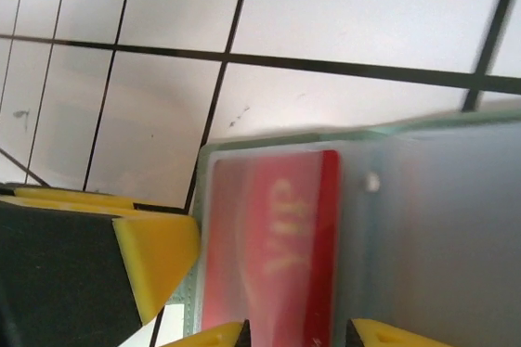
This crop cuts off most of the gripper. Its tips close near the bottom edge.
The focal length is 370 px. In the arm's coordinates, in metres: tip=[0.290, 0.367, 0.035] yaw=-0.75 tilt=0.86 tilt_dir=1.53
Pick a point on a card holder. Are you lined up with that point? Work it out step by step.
Card holder: pixel (458, 257)
Where the gripper would land, going straight down: (318, 334)
Offset right in the picture ≈ 0.034 m
Offset up in the picture ≈ 0.021 m
Picture right, in the arm's axes = (cos(yaw), sin(yaw)) = (cos(-0.75), sin(-0.75)) = (0.732, -0.682)
Picture up, in the arm's axes = (-sin(yaw), cos(yaw)) = (0.682, 0.732)
Move = offset right × picture right + offset up × picture up = 0.034 × (0.732, -0.682) + 0.021 × (0.682, 0.732) = (0.039, -0.008) m
New position = tip + move = (0.290, 0.367) + (0.039, -0.008) = (0.329, 0.359) m
Length of the move = √(0.039² + (-0.008)²) = 0.040 m
Lined up (within 0.02 m)? 0.040 ≥ 0.02, so no
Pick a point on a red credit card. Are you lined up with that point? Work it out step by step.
Red credit card: pixel (280, 248)
Where the gripper would land, going straight down: (318, 334)
Offset right in the picture ≈ -0.012 m
Offset up in the picture ≈ 0.024 m
Picture right, in the arm's axes = (cos(yaw), sin(yaw)) = (cos(-0.75), sin(-0.75)) = (0.732, -0.682)
Picture up, in the arm's axes = (-sin(yaw), cos(yaw)) = (0.682, 0.732)
Move = offset right × picture right + offset up × picture up = -0.012 × (0.732, -0.682) + 0.024 × (0.682, 0.732) = (0.008, 0.026) m
New position = tip + move = (0.290, 0.367) + (0.008, 0.026) = (0.298, 0.393) m
Length of the move = √(0.008² + 0.026²) = 0.027 m
Lined up (within 0.02 m)? 0.027 ≥ 0.02, so no
